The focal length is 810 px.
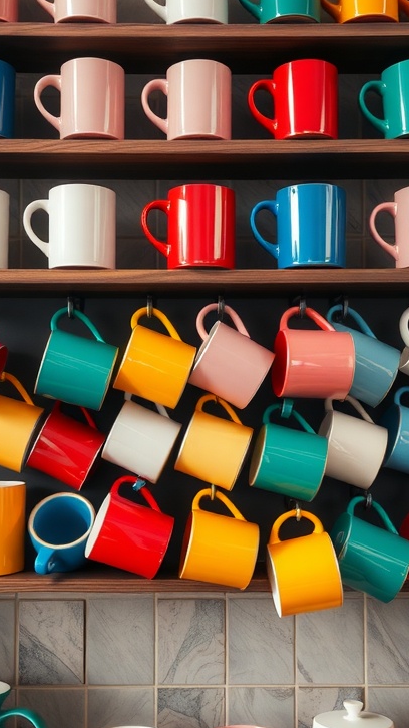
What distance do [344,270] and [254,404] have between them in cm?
29

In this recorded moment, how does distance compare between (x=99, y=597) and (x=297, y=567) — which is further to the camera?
(x=99, y=597)

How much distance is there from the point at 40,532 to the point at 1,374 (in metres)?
0.26

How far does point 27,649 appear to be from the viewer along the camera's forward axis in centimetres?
133

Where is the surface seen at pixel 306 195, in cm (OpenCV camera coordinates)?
(14, -24, 116)

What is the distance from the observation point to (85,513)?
1.27 meters

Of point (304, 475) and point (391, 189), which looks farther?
point (391, 189)

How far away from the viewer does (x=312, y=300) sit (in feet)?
4.41

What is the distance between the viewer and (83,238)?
46.2 inches

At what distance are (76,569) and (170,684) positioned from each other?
27 cm

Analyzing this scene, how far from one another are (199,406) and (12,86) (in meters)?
0.56

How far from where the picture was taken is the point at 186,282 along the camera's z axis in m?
1.15

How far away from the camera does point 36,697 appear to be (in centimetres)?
132

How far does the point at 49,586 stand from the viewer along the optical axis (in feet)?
3.74

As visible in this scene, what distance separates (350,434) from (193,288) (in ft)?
1.05

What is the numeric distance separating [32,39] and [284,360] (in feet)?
1.96

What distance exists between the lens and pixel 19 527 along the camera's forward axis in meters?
1.22

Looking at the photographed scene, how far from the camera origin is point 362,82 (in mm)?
1393

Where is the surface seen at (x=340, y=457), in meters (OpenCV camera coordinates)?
(0.20, 0.14, 1.22)

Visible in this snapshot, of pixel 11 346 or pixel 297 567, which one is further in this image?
pixel 11 346

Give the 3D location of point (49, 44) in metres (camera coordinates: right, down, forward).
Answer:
(-0.23, -0.48, 1.24)
